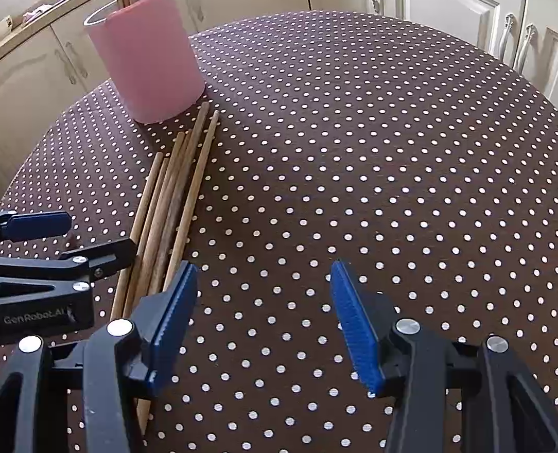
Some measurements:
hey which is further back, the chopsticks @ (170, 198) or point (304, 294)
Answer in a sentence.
It's the chopsticks @ (170, 198).
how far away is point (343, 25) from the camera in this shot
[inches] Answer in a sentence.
The camera is 12 inches from point (343, 25).
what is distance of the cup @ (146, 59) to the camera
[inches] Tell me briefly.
Estimated at 8 inches.
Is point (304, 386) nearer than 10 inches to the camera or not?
yes
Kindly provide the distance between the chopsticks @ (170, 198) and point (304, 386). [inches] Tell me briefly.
Looks like 6 inches.
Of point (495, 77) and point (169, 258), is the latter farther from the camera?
no
